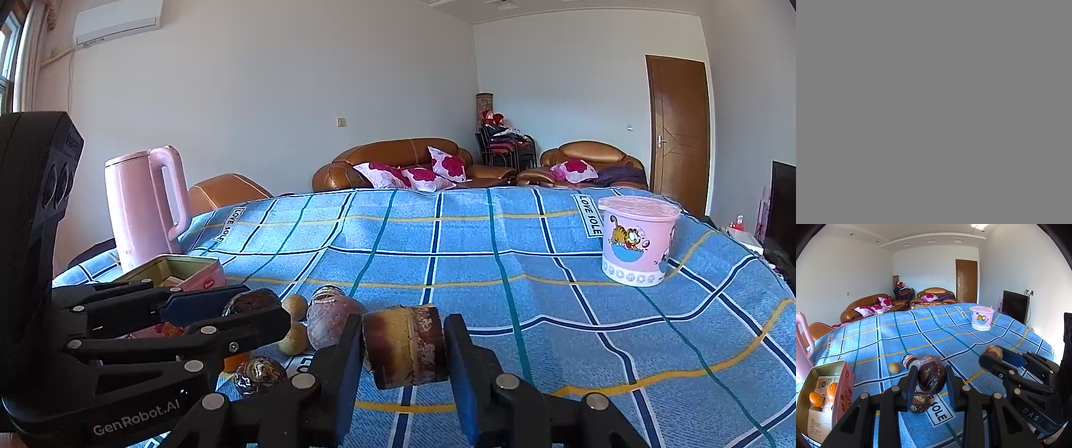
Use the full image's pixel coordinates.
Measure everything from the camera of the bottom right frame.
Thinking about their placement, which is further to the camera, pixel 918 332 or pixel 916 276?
pixel 916 276

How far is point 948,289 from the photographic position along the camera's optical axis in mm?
3785

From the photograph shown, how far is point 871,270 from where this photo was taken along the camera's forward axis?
2.41m

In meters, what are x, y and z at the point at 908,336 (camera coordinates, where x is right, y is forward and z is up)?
(-0.077, 0.352, 0.020)

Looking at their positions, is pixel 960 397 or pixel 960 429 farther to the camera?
pixel 960 429

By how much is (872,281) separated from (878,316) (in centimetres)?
328.6

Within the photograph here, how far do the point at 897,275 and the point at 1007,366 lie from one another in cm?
483.3

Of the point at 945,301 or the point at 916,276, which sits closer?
the point at 945,301

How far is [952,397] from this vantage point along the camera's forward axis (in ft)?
0.25

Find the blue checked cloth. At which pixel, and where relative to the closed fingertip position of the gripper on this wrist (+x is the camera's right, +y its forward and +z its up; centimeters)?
[882,344], offset (-14.6, 16.4, 2.6)

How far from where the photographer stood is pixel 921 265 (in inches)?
134.09

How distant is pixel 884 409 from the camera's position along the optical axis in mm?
54

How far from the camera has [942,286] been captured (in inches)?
147.53

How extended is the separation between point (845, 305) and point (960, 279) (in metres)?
4.00

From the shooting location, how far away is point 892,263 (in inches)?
130.94

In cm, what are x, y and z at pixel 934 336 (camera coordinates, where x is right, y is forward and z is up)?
(1.2, 33.9, 1.5)

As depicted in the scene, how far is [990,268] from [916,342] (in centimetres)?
387.1

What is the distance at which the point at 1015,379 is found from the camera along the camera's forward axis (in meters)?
0.07
